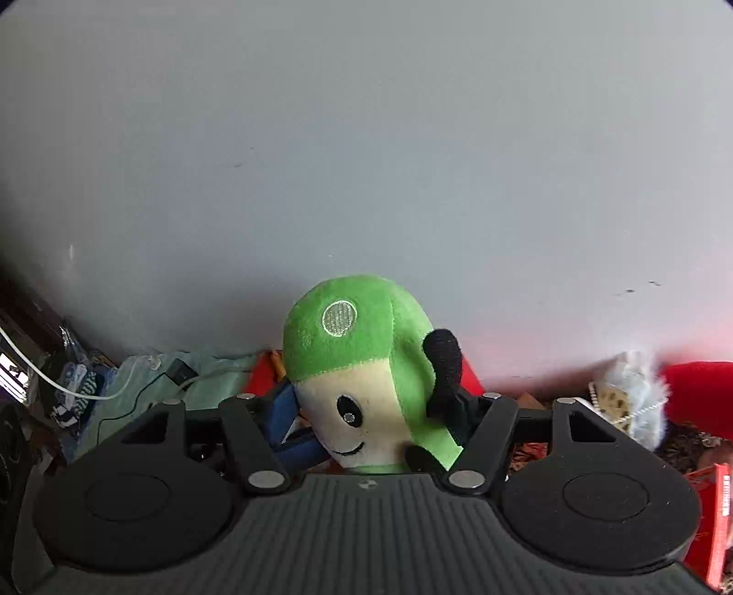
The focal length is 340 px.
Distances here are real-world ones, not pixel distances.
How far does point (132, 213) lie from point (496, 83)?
40.3cm

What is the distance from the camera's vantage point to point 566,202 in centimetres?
18.4

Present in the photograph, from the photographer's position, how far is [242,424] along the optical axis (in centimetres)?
7.6

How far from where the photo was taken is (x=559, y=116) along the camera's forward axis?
14.6 cm

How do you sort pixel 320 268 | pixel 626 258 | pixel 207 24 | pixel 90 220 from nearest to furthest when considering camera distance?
pixel 207 24, pixel 626 258, pixel 320 268, pixel 90 220

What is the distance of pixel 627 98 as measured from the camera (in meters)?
0.119

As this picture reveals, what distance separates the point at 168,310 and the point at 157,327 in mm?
132

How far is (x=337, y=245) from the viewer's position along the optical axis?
0.280 meters

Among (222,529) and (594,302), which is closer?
(222,529)

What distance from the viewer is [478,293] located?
27.0 centimetres

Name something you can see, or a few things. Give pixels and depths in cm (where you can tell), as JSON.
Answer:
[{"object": "green mushroom plush", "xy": [367, 366]}, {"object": "plain grey wall", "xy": [367, 137], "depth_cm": 19.6}]

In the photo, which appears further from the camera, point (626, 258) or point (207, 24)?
point (626, 258)

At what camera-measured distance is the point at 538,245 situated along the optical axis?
0.705 ft

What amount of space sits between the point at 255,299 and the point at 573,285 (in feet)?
1.084

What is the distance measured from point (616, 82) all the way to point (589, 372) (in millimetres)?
285

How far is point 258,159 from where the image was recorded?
232mm

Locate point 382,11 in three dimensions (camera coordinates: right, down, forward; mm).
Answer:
(7, -149, 131)

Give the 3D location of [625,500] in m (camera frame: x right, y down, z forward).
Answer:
(0.049, 0.039, 0.043)
